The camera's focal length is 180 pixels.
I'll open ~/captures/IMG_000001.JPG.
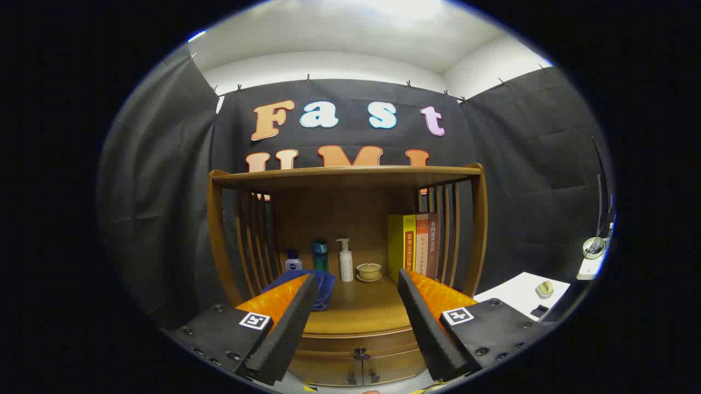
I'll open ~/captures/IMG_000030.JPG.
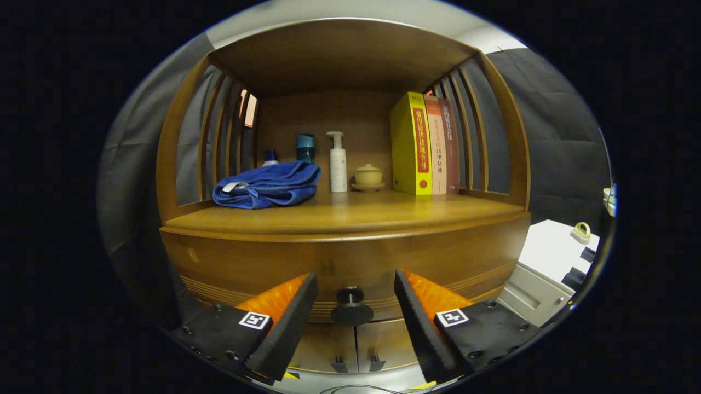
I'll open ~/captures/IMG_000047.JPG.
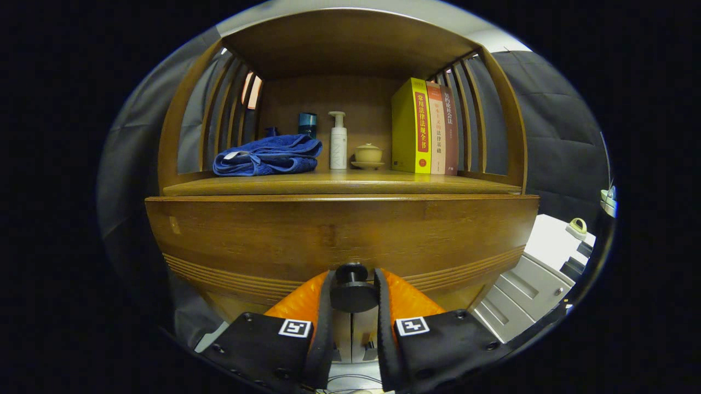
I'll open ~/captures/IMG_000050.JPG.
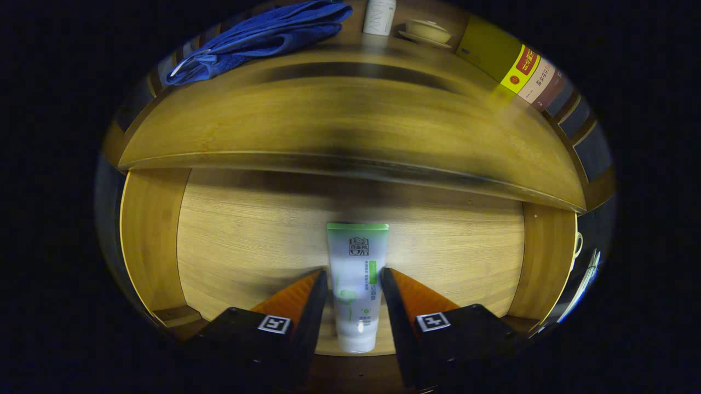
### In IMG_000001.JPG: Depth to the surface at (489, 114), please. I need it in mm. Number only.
1016

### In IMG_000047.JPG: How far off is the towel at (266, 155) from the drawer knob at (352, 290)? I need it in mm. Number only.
231

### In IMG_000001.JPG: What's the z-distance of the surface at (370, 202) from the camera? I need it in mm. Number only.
676

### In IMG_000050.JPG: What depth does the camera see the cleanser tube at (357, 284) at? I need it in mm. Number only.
145

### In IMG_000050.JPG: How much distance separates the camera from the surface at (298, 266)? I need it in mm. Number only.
159

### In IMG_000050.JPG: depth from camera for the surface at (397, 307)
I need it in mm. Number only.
96

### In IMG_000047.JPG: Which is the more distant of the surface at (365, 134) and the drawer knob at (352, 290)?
surface at (365, 134)

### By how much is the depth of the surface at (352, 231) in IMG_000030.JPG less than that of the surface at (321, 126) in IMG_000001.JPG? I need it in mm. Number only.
889

